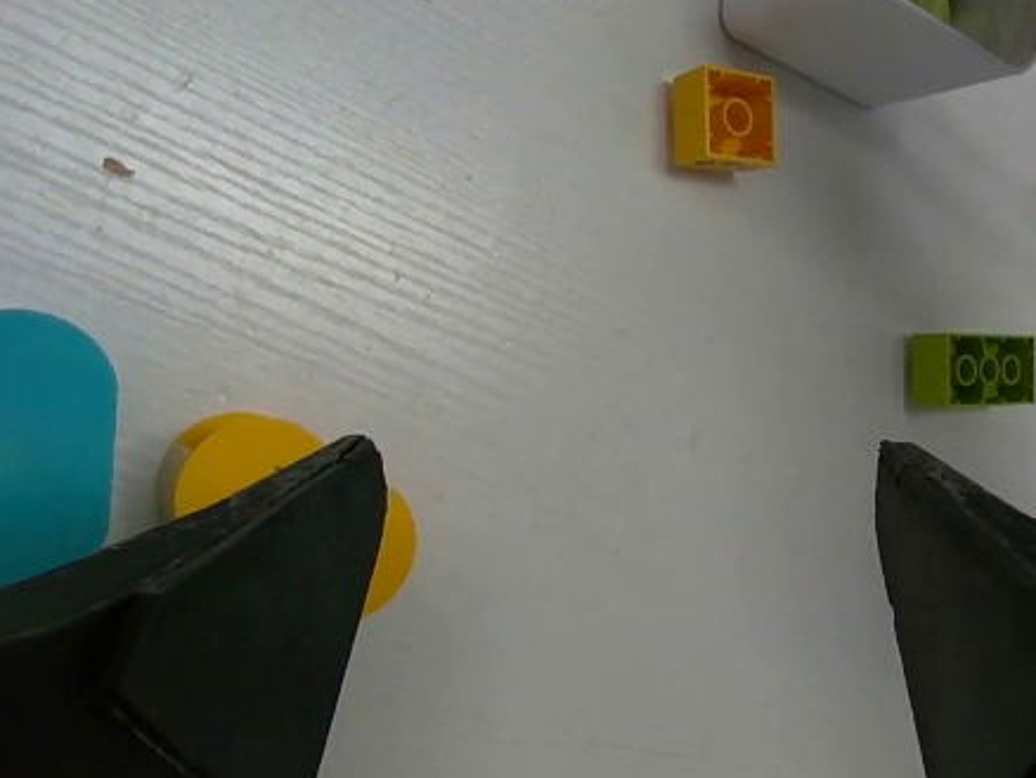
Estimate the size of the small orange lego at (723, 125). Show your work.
True size ≈ 3.5 cm
Edge pixels: (723, 69), (723, 171)
Size in pixels = 171 − 69 = 102 px
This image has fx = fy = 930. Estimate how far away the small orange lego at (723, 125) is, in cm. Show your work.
Depth = focal length × true size / size in pixels = 930 × 3.5 / 102 = 31.9 cm
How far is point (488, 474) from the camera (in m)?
0.294
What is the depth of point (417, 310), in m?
0.280
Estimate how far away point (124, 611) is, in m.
0.080
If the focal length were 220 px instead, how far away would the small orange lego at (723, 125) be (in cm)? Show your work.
Depth = focal length × true size / size in pixels = 220 × 3.5 / 102 = 7.5 cm
